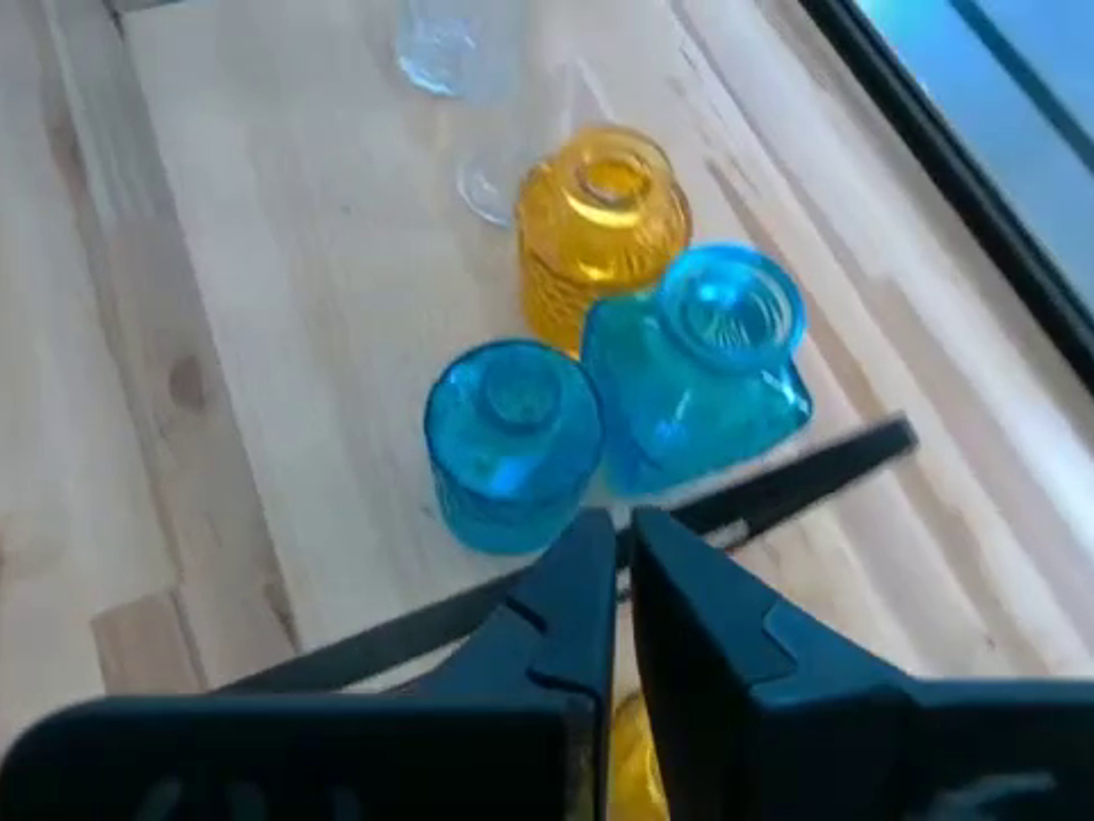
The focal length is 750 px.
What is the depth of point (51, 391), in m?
0.377
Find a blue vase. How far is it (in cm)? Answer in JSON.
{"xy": [691, 340], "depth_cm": 23.4}
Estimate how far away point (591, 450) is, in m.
0.251
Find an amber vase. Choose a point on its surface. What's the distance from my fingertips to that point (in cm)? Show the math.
Where the fingertips would meet: pixel (629, 539), depth ~ 10.9 cm
Amber vase: pixel (605, 226), depth ~ 28.3 cm
Ahead = object depth - fingertip depth = 28.3 - 10.9 = 17.4 cm
Right of the fingertips ~ 0.8 cm
Down from the fingertips ~ -8.9 cm
Total distance = sqrt(ahead**2 + right**2 + down**2) = sqrt(17.4**2 + 0.8**2 + (-8.9)**2) = 19.6 cm
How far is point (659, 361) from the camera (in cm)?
25.0
